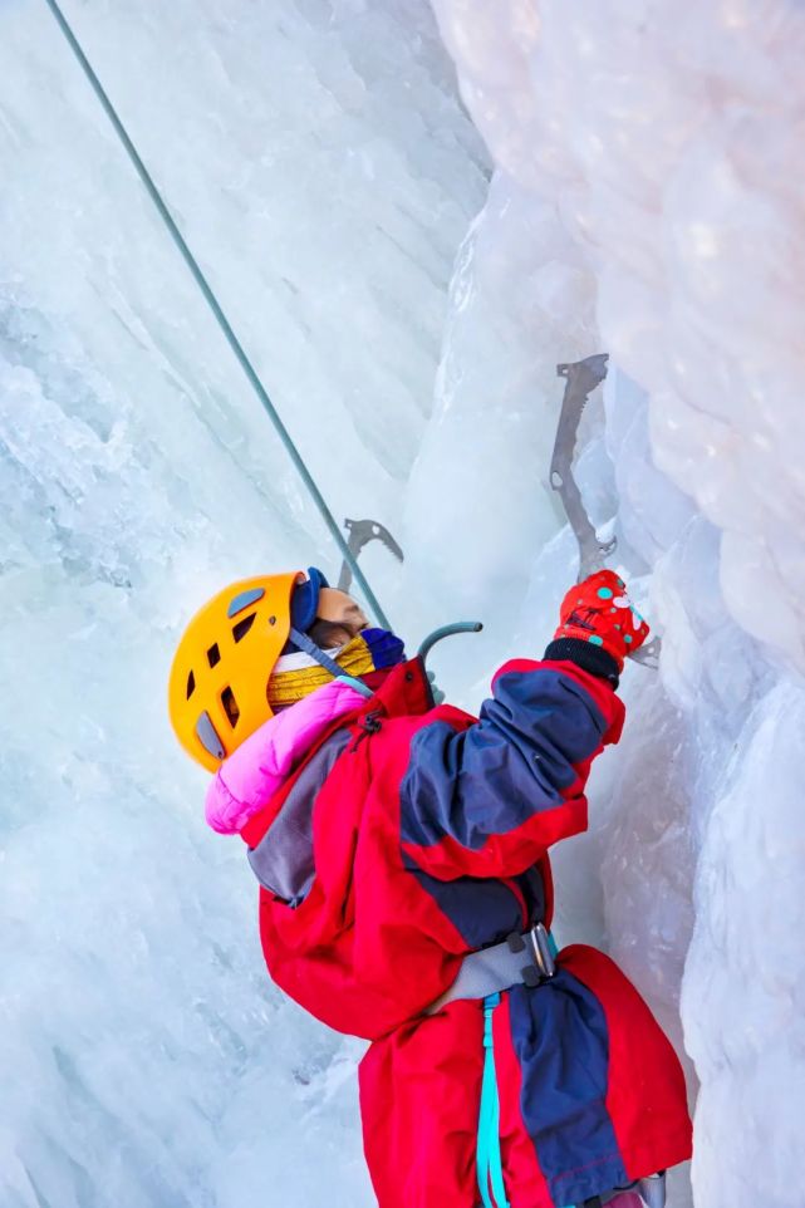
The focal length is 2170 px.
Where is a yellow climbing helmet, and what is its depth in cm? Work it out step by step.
Position in the image: (229, 666)
Opposite edges: (191, 754), (269, 575)
Size in pixels = √((269 - 191)² + (754 - 575)²) = 195 px
Physical size ≈ 28.1 cm
Distance from the camera = focal length · physical size / size in pixels = 2170 · 28.1 / 195 = 312.7 cm
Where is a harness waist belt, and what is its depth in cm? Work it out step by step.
Position in the image: (504, 967)
Opposite edges: (425, 1012), (554, 943)
Size in pixels = √((554 - 425)² + (1012 - 943)²) = 146 px
Physical size ≈ 20.2 cm
Distance from the camera = focal length · physical size / size in pixels = 2170 · 20.2 / 146 = 300.2 cm
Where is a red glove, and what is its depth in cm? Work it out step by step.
Position in the image: (603, 615)
Opposite edges: (570, 588), (638, 647)
Size in pixels = √((638 - 570)² + (647 - 588)²) = 90 px
Physical size ≈ 12.2 cm
Distance from the camera = focal length · physical size / size in pixels = 2170 · 12.2 / 90 = 294.2 cm
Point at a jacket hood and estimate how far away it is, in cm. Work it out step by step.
Position in the image: (273, 755)
Opposite edges: (207, 821), (345, 683)
Size in pixels = √((345 - 207)² + (821 - 683)²) = 195 px
Physical size ≈ 27.4 cm
Distance from the camera = focal length · physical size / size in pixels = 2170 · 27.4 / 195 = 304.9 cm
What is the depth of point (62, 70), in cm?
443.8
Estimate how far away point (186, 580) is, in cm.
461.2
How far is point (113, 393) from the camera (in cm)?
467.5
